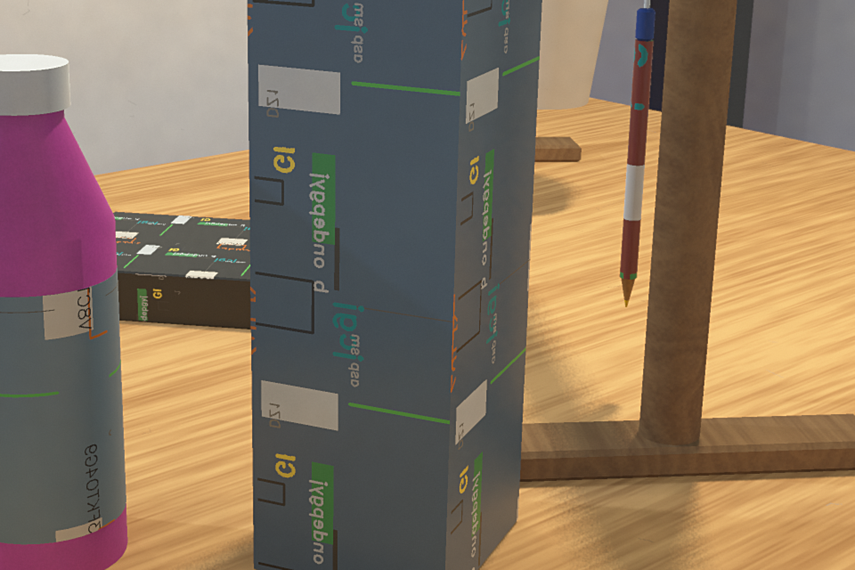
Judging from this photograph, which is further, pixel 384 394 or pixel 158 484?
pixel 158 484

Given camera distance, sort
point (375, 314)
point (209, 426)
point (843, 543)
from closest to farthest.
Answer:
point (375, 314) < point (843, 543) < point (209, 426)

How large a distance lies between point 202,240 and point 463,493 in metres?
0.328

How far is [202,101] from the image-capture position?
125.5 cm

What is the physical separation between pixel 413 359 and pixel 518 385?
0.233 ft

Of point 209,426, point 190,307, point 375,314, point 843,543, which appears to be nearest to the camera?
point 375,314

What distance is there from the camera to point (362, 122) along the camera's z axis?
1.428ft

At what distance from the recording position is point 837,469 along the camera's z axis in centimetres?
57.8

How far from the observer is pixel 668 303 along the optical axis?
55.3 cm

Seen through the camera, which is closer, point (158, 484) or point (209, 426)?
point (158, 484)

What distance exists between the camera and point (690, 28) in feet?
1.715

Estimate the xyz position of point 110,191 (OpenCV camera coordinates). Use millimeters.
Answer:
(-196, -58, 951)

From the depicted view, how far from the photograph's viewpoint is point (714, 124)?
1.749 feet

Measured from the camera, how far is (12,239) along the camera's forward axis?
0.447 metres

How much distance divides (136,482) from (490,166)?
192 mm

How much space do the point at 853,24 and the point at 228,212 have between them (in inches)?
102.40

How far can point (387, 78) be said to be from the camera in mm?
428

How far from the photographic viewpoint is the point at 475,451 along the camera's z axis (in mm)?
477

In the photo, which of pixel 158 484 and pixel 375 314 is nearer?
pixel 375 314

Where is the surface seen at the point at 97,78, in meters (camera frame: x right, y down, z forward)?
(-0.254, -0.159, 1.183)

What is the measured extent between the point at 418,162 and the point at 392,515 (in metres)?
0.111

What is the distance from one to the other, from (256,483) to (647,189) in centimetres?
55.6

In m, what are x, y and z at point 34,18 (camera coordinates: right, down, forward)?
(-0.291, -0.197, 1.134)
